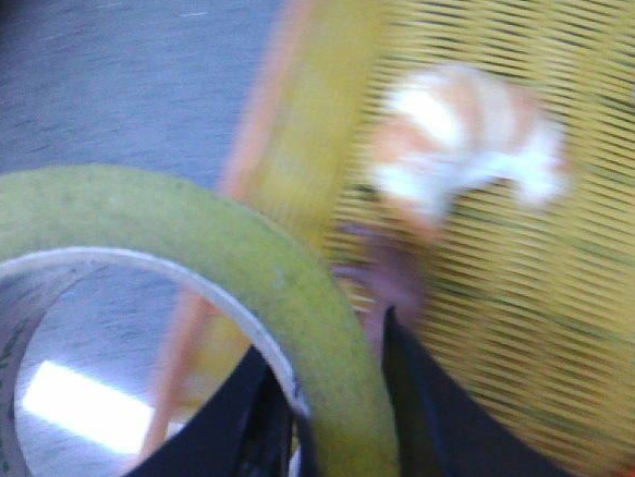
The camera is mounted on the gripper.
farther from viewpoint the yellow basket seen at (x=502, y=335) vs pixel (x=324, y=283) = The yellow basket seen at (x=502, y=335).
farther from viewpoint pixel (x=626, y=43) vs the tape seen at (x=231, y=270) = Pixel (x=626, y=43).
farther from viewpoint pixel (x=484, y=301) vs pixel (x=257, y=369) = Pixel (x=484, y=301).
